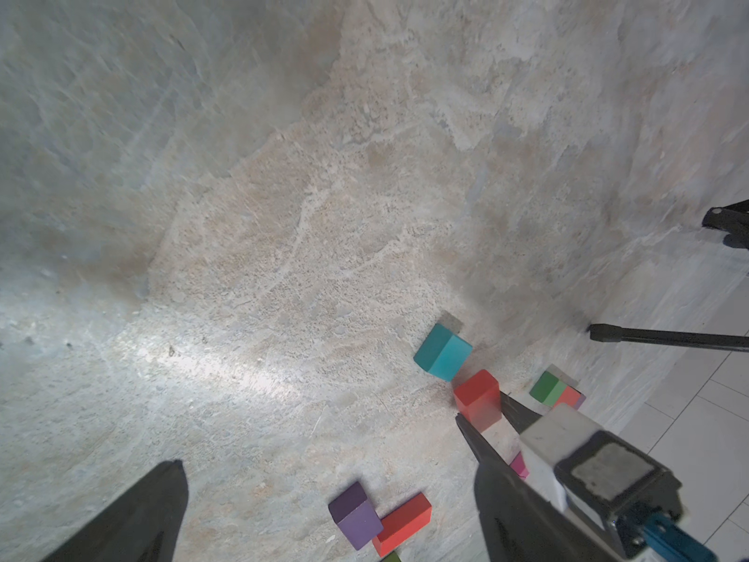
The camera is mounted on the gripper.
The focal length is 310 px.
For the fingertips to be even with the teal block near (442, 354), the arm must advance 10.2 centimeters.
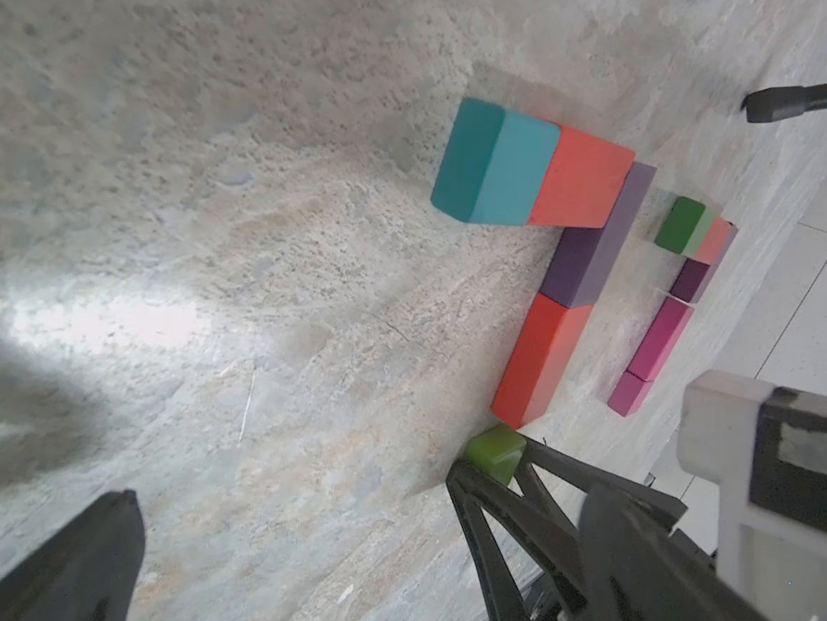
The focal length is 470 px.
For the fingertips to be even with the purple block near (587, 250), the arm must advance 10.5 centimeters.
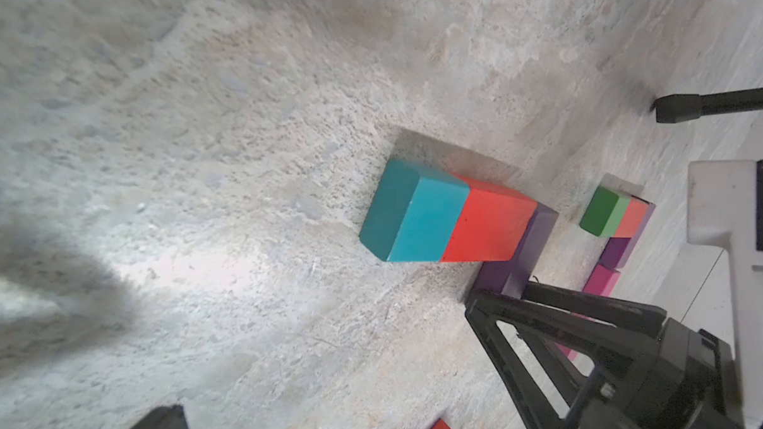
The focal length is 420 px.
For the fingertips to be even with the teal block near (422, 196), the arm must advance 5.4 centimeters.
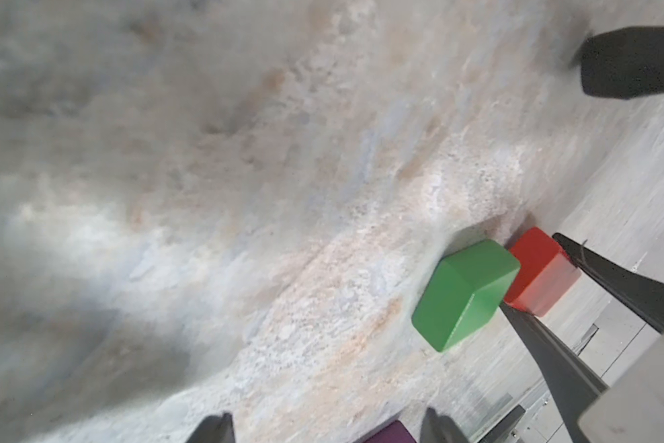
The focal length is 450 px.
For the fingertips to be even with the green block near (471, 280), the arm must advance 5.0 centimeters.
